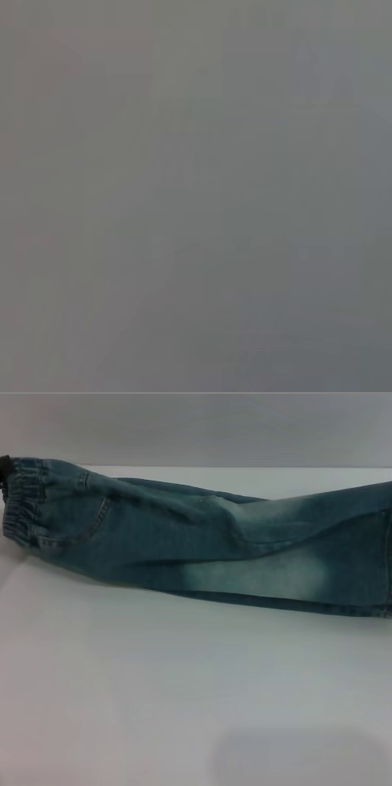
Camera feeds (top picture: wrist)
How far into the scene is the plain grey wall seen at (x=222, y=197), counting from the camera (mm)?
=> 314 millimetres
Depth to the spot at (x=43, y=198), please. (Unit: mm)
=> 299 millimetres
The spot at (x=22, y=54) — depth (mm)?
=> 271 millimetres
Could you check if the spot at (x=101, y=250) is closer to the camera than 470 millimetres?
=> yes
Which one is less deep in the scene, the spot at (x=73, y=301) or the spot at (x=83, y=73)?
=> the spot at (x=83, y=73)
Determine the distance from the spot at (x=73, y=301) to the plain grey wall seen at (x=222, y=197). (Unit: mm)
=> 90 millimetres
